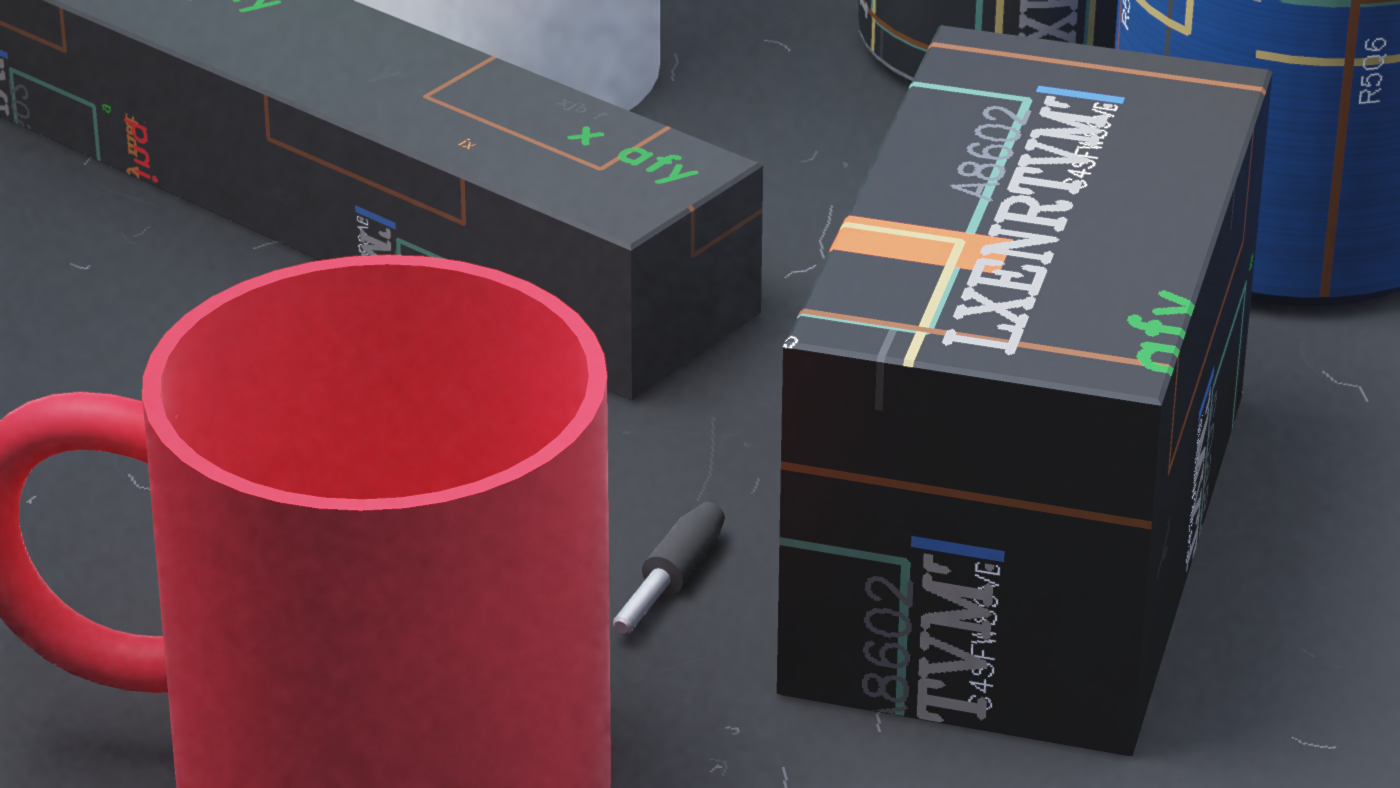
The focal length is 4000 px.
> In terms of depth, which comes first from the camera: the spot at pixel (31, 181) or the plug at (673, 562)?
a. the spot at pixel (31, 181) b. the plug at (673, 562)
b
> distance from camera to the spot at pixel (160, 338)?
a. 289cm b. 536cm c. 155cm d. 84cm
d
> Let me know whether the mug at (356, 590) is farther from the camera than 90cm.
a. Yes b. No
b
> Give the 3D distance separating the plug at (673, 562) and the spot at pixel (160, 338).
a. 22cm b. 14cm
b
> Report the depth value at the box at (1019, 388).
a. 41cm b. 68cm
b
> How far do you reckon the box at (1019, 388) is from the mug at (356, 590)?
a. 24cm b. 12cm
b
